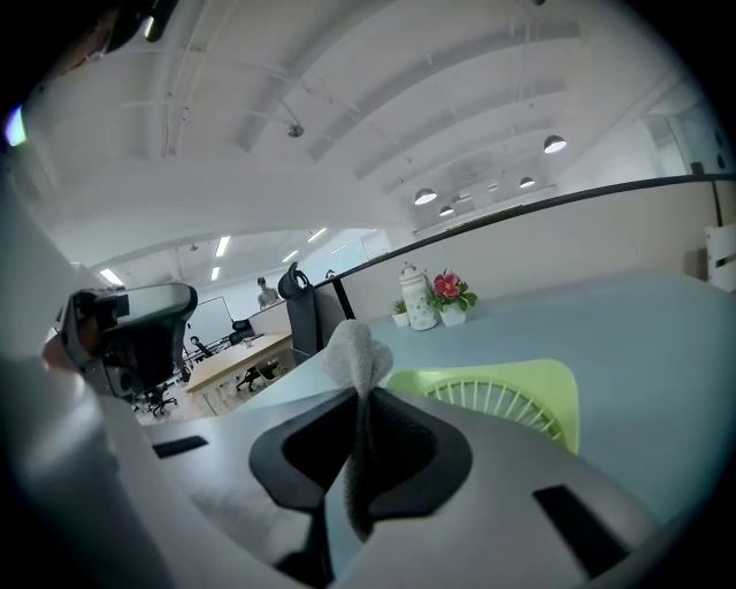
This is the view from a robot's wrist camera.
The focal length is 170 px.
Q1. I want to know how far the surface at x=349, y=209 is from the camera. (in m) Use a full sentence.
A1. The estimated depth of the surface at x=349, y=209 from the camera is 3.652 metres.

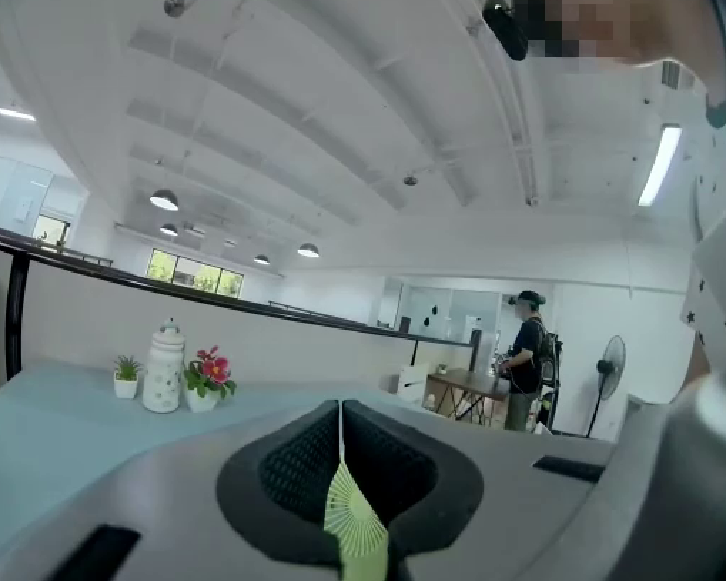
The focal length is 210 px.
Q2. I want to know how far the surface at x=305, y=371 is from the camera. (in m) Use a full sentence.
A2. The estimated depth of the surface at x=305, y=371 from the camera is 0.771 metres.

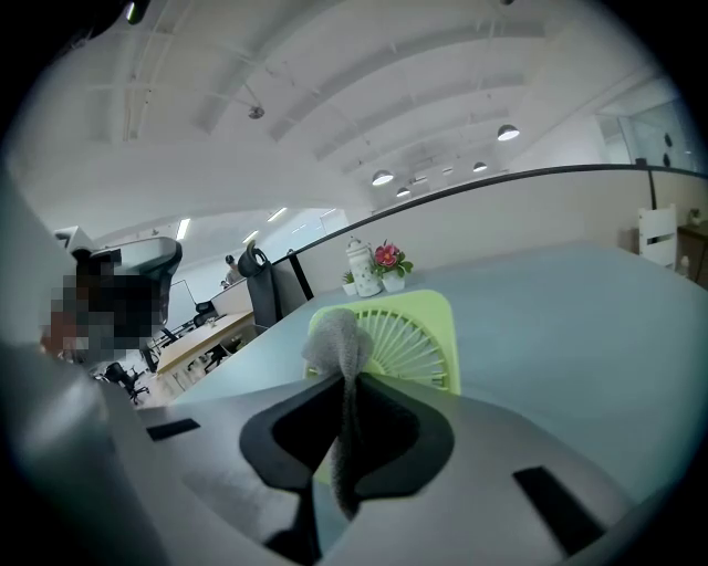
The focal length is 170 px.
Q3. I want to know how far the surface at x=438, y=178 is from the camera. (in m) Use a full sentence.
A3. The estimated depth of the surface at x=438, y=178 from the camera is 4.605 metres.

